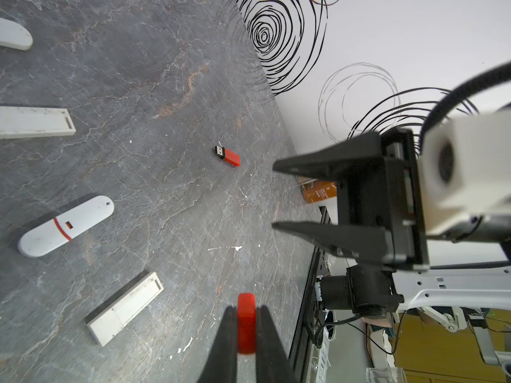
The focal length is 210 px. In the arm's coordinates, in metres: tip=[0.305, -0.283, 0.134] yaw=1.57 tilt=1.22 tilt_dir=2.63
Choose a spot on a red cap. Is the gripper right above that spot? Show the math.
Red cap: at (246, 331)
Going straight down, the gripper lands at: (116, 315)
Offset right in the picture ≈ -0.005 m (measured parallel to the ground, though from here the point appears right of the landing spot)
Offset up in the picture ≈ -0.006 m
Picture right, in the arm's axes = (cos(yaw), sin(yaw)) = (cos(1.57), sin(1.57)) = (0.001, 1.000)
Picture up, in the arm's axes = (-sin(yaw), cos(yaw)) = (-1.000, 0.001)
Move = offset right · picture right + offset up · picture up = -0.005 · (0.001, 1.000) + (-0.006) · (-1.000, 0.001) = (0.006, -0.005) m
New position = tip + move = (0.305, -0.283) + (0.006, -0.005) = (0.311, -0.288) m
Distance to move = √(0.006² + (-0.005)²) = 0.008 m
Lined up (within 0.02 m)? 0.008 < 0.02, so yes
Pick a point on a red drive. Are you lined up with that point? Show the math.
Red drive: at (227, 156)
Going straight down, the gripper lands at: (116, 315)
Offset right in the picture ≈ 0.109 m
Offset up in the picture ≈ 0.201 m
Picture right, in the arm's axes = (cos(yaw), sin(yaw)) = (cos(1.57), sin(1.57)) = (0.001, 1.000)
Picture up, in the arm's axes = (-sin(yaw), cos(yaw)) = (-1.000, 0.001)
Move = offset right · picture right + offset up · picture up = 0.109 · (0.001, 1.000) + 0.201 · (-1.000, 0.001) = (-0.201, 0.109) m
New position = tip + move = (0.305, -0.283) + (-0.201, 0.109) = (0.104, -0.174) m
Distance to move = √((-0.201)² + 0.109²) = 0.229 m
Lined up (within 0.02 m)? 0.229 ≥ 0.02, so no
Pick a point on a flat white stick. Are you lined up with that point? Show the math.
Flat white stick: at (13, 122)
Going straight down, the gripper lands at: (116, 315)
Offset right in the picture ≈ -0.095 m
Offset up in the picture ≈ 0.105 m
Picture right, in the arm's axes = (cos(yaw), sin(yaw)) = (cos(1.57), sin(1.57)) = (0.001, 1.000)
Picture up, in the arm's axes = (-sin(yaw), cos(yaw)) = (-1.000, 0.001)
Move = offset right · picture right + offset up · picture up = -0.095 · (0.001, 1.000) + 0.105 · (-1.000, 0.001) = (-0.105, -0.095) m
New position = tip + move = (0.305, -0.283) + (-0.105, -0.095) = (0.200, -0.378) m
Distance to move = √((-0.105)² + (-0.095)²) = 0.142 m
Lined up (within 0.02 m)? 0.142 ≥ 0.02, so no
